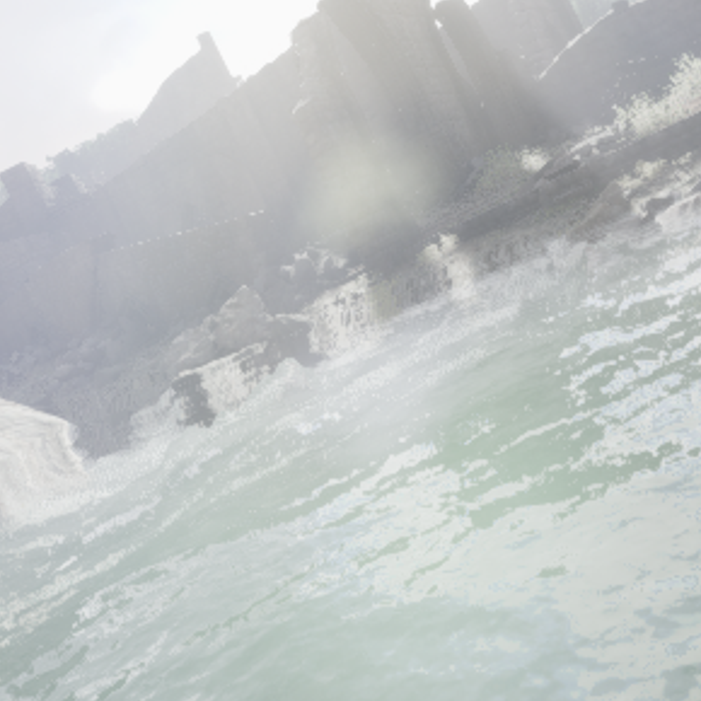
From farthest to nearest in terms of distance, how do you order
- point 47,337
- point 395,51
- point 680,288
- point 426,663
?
point 47,337
point 395,51
point 680,288
point 426,663

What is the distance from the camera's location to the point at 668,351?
7466 mm

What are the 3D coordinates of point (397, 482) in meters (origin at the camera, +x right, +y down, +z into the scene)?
(0.56, 1.45, 9.02)

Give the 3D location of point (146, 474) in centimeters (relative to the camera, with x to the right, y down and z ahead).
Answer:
(-356, 210, 1394)

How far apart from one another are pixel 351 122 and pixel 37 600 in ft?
35.0

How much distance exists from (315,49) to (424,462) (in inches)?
423

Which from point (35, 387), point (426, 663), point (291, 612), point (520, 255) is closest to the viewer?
point (426, 663)

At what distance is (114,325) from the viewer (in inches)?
912

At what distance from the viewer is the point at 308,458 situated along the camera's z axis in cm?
1009

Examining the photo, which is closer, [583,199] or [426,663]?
[426,663]

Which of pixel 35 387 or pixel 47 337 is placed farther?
pixel 47 337

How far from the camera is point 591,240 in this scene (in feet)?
35.5

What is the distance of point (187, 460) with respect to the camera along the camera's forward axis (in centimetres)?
1216

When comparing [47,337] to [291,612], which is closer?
[291,612]

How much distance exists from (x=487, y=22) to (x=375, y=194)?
21.3 metres

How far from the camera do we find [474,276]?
12721mm

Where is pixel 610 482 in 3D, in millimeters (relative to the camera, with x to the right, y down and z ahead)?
(2115, 1031, 6340)

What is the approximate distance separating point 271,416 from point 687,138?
767 centimetres

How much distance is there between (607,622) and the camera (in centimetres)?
488

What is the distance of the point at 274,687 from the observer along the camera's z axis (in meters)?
6.34

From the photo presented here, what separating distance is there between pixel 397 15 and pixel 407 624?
17330 millimetres

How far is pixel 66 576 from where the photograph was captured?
39.8 ft

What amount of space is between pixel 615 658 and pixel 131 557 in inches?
292
